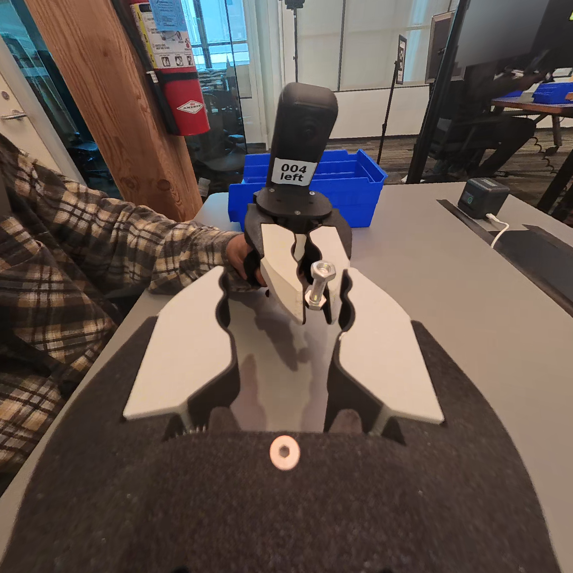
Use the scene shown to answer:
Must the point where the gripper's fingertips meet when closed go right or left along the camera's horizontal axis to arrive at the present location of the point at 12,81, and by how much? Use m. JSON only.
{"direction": "left", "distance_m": 1.701}

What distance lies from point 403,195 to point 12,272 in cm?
71.5

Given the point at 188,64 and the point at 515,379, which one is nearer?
the point at 515,379

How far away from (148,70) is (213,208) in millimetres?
325

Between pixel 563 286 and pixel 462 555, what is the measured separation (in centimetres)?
47.3

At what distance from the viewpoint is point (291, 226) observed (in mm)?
220

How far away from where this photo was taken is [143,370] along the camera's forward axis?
7.0 cm

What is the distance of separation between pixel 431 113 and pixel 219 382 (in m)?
1.381

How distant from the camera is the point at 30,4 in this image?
1.562ft

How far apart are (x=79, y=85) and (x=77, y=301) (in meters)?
0.576

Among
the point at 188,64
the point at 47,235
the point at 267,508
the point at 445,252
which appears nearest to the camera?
the point at 267,508

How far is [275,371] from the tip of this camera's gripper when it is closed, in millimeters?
158

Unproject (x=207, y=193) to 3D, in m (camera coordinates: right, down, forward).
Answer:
(-0.805, -0.951, 2.452)

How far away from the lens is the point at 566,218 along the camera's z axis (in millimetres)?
1954

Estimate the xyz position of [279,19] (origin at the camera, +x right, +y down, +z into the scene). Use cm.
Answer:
(-10.5, -382.2, 344.1)

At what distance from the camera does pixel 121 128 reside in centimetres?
60.6

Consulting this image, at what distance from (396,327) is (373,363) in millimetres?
21

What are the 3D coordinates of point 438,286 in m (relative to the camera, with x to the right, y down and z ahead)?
(0.221, 0.001, 0.351)

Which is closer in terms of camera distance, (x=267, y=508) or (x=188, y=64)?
(x=267, y=508)

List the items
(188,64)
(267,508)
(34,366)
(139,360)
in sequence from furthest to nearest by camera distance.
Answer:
(188,64)
(34,366)
(139,360)
(267,508)

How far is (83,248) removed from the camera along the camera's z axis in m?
0.351

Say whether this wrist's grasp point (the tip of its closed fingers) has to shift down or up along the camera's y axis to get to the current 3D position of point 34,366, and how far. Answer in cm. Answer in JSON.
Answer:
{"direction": "down", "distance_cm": 9.9}

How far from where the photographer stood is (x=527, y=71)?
174.2 cm

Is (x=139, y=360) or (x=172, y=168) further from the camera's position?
(x=172, y=168)

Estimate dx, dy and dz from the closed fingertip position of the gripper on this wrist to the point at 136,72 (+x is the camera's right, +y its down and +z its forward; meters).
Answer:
(-0.339, -0.476, 0.401)

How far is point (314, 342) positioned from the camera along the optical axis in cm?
28.9

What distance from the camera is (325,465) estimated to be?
4.7 cm
